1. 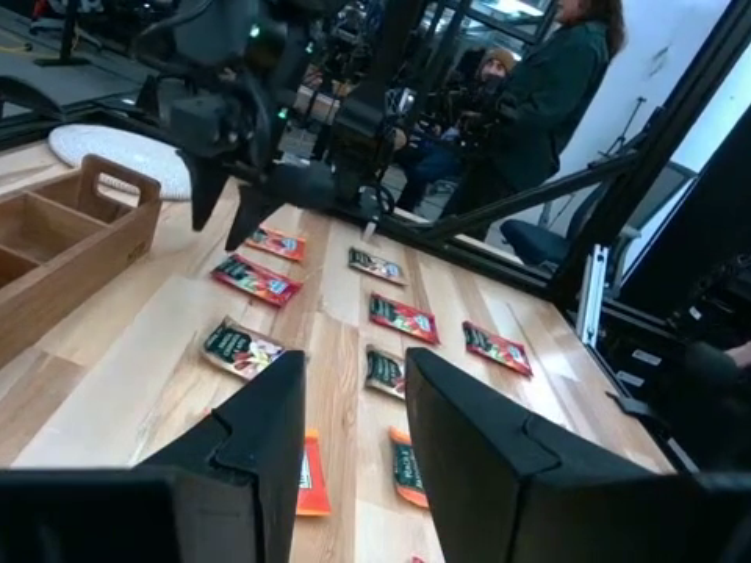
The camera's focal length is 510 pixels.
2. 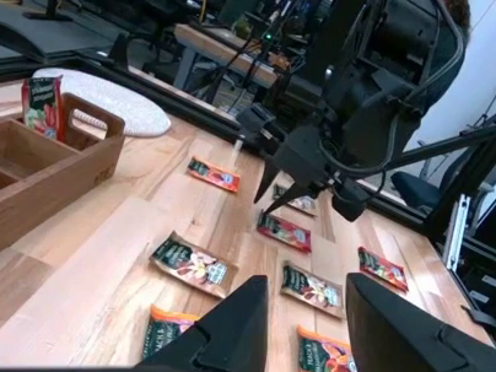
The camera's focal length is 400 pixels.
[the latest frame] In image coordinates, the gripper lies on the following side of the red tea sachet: right.
